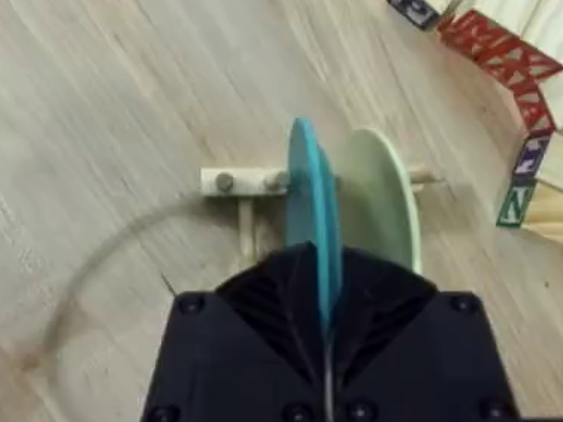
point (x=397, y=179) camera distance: 8.5 in
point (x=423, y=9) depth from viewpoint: 12.0 in
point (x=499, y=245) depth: 13.1 in
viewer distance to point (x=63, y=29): 12.1 in
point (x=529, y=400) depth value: 13.2 in
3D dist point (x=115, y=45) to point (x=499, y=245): 10.0 in
